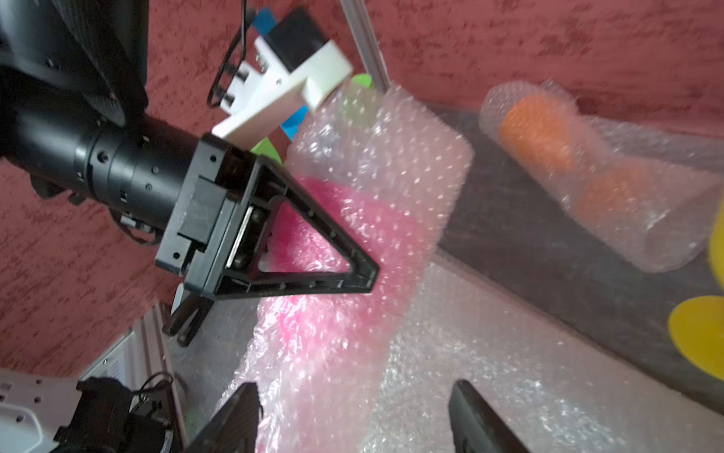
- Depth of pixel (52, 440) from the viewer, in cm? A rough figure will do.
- 29 cm, roughly.
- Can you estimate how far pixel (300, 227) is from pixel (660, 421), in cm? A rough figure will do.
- roughly 30 cm
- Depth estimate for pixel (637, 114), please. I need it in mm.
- The camera is 451 mm from pixel (637, 114).
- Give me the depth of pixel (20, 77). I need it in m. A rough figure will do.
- About 0.15 m from the camera.
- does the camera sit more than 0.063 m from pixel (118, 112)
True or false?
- True.
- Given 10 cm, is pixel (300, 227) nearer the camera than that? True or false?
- False.
